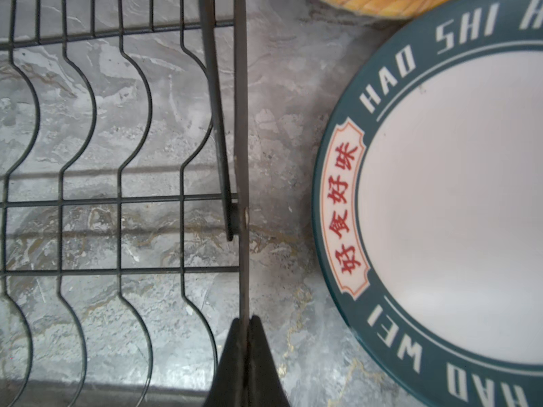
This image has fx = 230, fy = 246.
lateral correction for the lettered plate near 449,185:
Right.
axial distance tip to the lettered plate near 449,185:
6 centimeters.
